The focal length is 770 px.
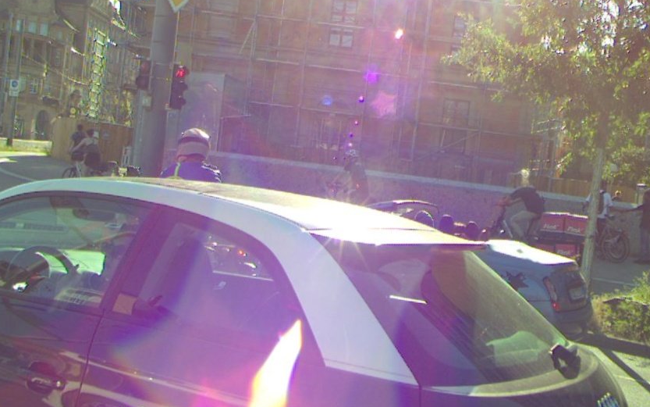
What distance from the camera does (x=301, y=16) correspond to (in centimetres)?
3781

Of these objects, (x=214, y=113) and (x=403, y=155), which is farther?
(x=403, y=155)

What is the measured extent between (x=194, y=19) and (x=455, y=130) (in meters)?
14.1

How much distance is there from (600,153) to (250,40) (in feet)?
99.6

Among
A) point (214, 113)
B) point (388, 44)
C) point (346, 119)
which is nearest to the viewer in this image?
point (214, 113)

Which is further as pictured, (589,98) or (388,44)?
(388,44)

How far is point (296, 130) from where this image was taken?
3706cm

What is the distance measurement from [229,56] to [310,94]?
171 inches

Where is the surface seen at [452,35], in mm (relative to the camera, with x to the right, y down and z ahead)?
(6418, -8151, 38435)

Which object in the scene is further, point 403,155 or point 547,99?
point 403,155

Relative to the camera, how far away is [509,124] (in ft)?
126

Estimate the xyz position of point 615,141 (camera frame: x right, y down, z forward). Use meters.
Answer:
(4.21, -0.88, 11.10)

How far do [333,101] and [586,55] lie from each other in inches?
1097

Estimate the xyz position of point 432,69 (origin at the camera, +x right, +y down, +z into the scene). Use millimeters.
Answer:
(5398, -6410, 38169)

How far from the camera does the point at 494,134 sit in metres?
38.0

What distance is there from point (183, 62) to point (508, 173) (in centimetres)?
1720

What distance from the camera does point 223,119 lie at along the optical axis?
29.7m

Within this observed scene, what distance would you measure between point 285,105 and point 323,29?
4.25m

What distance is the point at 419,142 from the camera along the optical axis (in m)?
38.6

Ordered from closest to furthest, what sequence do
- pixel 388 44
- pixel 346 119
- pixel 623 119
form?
1. pixel 623 119
2. pixel 388 44
3. pixel 346 119

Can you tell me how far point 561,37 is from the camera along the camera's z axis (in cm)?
999

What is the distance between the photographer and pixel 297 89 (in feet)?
125

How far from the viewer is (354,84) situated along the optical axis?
37724 mm
